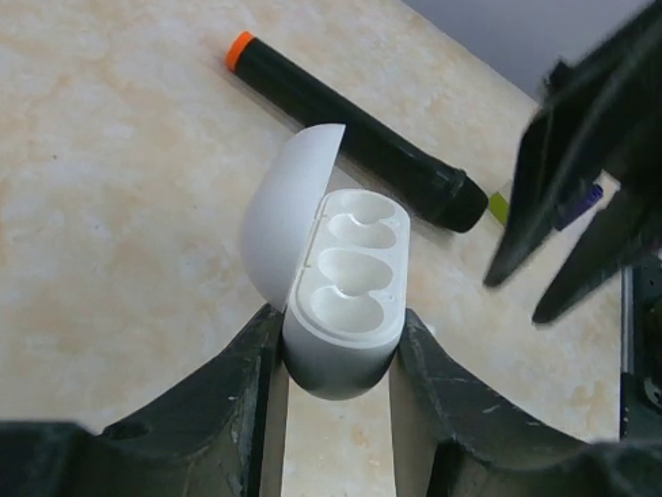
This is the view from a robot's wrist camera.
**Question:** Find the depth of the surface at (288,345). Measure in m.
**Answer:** Approximately 0.120 meters

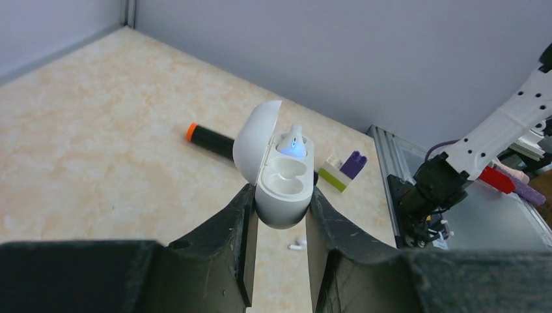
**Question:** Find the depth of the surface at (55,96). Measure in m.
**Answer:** Approximately 0.450 meters

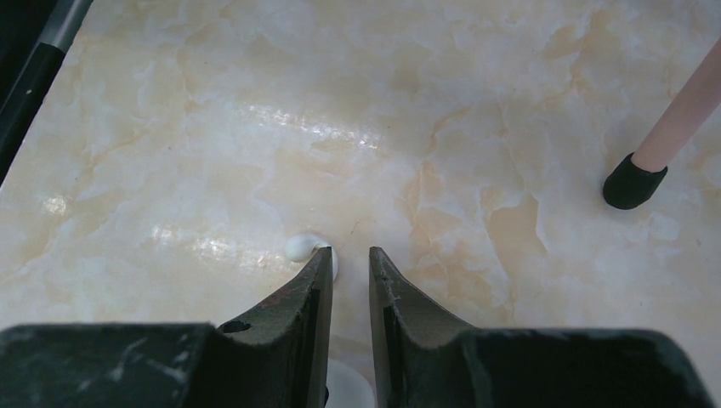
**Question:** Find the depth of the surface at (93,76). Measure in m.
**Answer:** Approximately 0.184 meters

